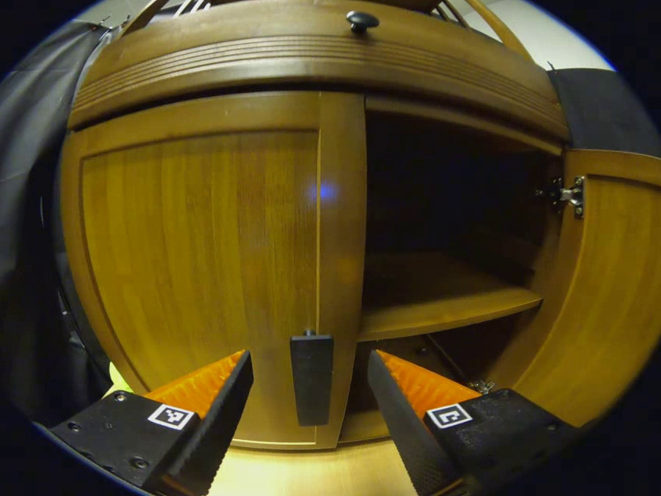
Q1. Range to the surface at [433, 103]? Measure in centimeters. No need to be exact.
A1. 15 centimeters.

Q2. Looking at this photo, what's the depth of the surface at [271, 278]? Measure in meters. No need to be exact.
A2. 0.18 meters.

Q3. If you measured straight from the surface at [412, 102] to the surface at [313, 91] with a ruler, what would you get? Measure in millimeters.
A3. 74 millimeters.

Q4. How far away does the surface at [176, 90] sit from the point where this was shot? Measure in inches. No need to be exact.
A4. 5 inches.

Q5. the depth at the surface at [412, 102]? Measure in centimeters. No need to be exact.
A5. 15 centimeters.

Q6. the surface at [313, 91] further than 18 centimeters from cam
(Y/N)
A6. N.

